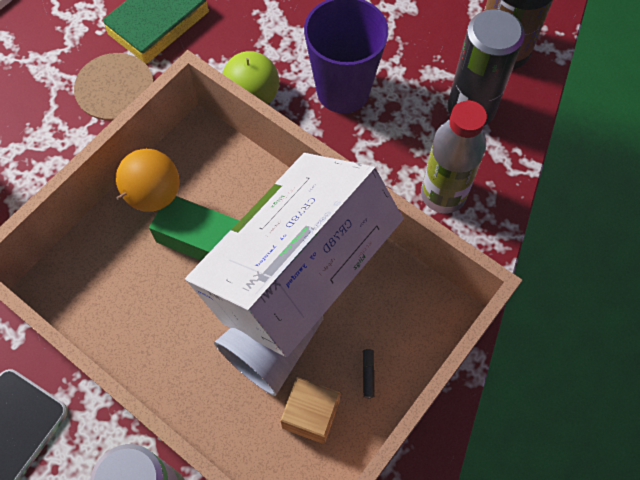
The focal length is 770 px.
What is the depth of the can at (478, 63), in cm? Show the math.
Physical span: about 5.1 cm
Opposite edges: (459, 58), (510, 73)
Span in the image = sqrt((510 - 459)^2 + (73 - 58)^2) = 53 px
Distance = focal length * physical span / span in the image = 770 * 5.1 / 53 = 74.1 cm
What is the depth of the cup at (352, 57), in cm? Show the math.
Physical span: about 7.0 cm
Opposite edges: (309, 57), (381, 57)
Span in the image = 381 - 309 = 72 px
Distance = focal length * physical span / span in the image = 770 * 7.0 / 72 = 74.9 cm
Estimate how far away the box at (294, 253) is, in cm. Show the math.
Physical span: about 18.7 cm
Opposite edges: (228, 326), (374, 167)
Span in the image = sqrt((374 - 228)^2 + (326 - 167)^2) = 216 px
Distance = focal length * physical span / span in the image = 770 * 18.7 / 216 = 66.7 cm
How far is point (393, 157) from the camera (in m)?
0.819
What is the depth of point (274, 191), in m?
0.698
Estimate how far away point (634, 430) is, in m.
1.571
